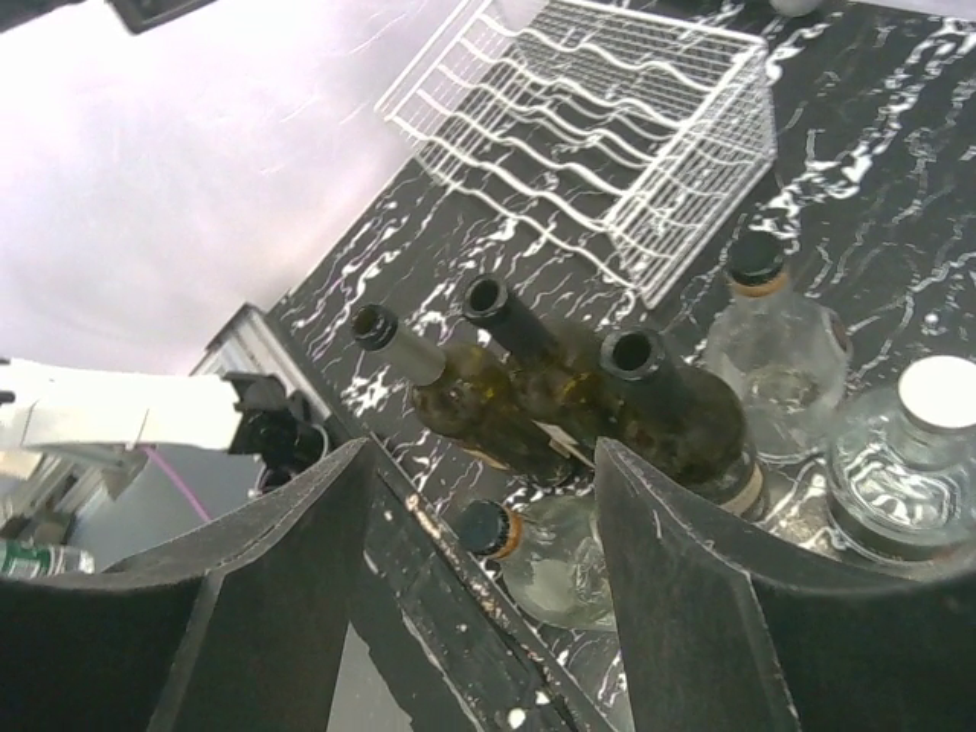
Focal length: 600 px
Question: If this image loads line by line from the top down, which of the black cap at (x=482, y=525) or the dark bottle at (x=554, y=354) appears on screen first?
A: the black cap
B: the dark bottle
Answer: B

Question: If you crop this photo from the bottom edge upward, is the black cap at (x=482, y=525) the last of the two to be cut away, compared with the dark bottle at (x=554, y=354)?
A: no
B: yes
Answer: A

